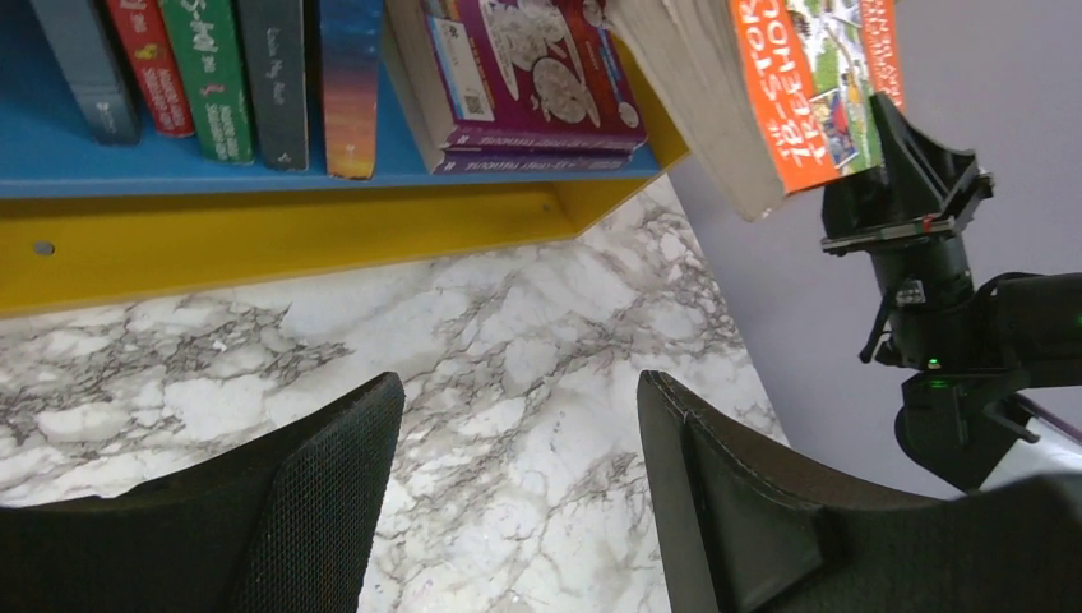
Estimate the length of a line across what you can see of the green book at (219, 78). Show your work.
True span: about 2.4 cm
Edges: (183, 85), (243, 74)
Apparent span = sqrt((243 - 183)^2 + (85 - 74)^2) = 61 px
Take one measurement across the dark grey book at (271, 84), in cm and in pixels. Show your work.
True span: about 2.3 cm
Edges: (249, 85), (305, 83)
Apparent span = sqrt((305 - 249)^2 + (85 - 83)^2) = 56 px
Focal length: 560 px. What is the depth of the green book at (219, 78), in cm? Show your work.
Depth = focal length * true span / apparent span = 560 * 2.4 / 61 = 22.0 cm
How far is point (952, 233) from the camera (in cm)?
34.2
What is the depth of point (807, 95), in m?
0.276
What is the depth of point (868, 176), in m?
0.359
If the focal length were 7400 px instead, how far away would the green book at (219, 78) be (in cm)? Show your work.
Depth = focal length * true span / apparent span = 7400 * 2.4 / 61 = 291.1 cm
